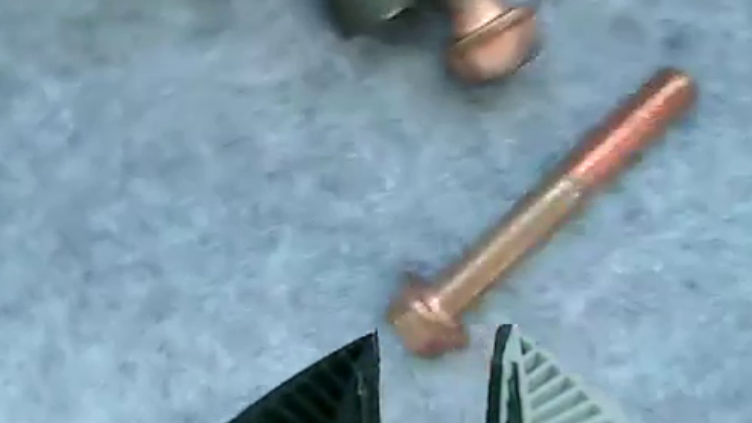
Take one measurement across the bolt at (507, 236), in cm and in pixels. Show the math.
True size ~ 7.7 cm
Edges: (404, 345), (668, 68)
Apparent size = sqrt((668 - 404)**2 + (345 - 68)**2) = 383 px
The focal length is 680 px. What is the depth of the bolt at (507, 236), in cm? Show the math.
Depth = focal length * true size / apparent size = 680 * 7.7 / 383 = 13.7 cm
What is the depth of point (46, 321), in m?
0.151
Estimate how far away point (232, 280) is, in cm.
14.7
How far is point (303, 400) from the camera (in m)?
0.107
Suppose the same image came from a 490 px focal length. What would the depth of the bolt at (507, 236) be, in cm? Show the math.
Depth = focal length * true size / apparent size = 490 * 7.7 / 383 = 9.9 cm
